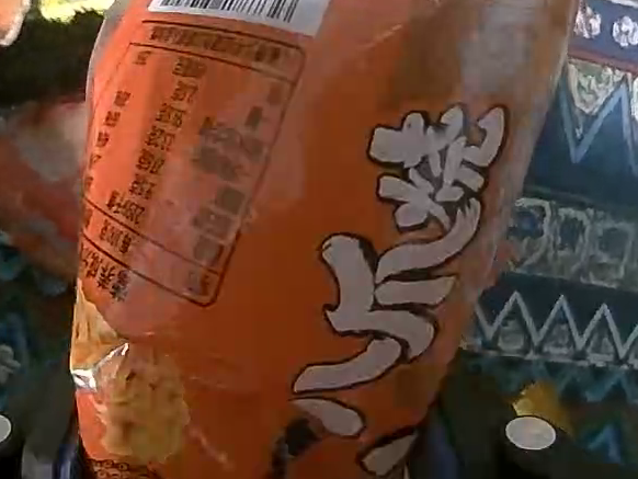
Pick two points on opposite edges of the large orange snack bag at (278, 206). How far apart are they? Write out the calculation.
Physical size: about 5.6 cm
Edge pixels: (86, 156), (499, 265)
Size in pixels = sqrt((499 - 86)^2 + (265 - 156)^2) = 427 px
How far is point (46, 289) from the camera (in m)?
0.221
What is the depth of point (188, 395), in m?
0.076
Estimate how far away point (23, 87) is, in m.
0.193
